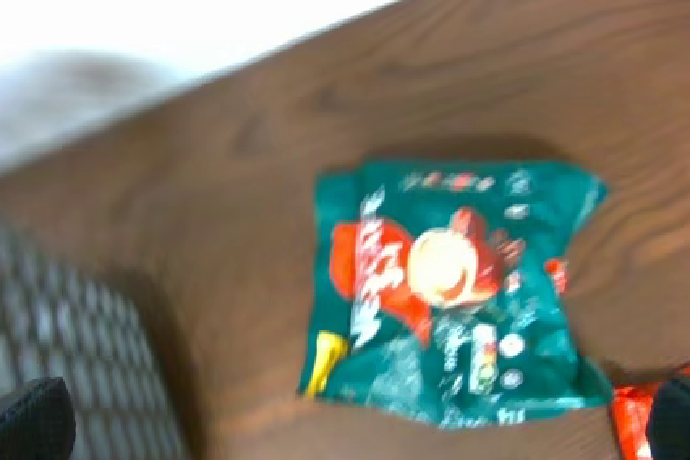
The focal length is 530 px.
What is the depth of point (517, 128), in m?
0.499
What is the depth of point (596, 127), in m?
0.490
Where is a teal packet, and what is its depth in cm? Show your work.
Location: (442, 347)
Endpoints: (455, 428), (458, 162)
Size in the image = sqrt((458 - 455)^2 + (428 - 162)^2) = 266 px
Actual size ≈ 20.0 cm
Distance from the camera = focal length * actual size / size in the image = 530 * 20.0 / 266 = 39.8 cm
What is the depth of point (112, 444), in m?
0.298
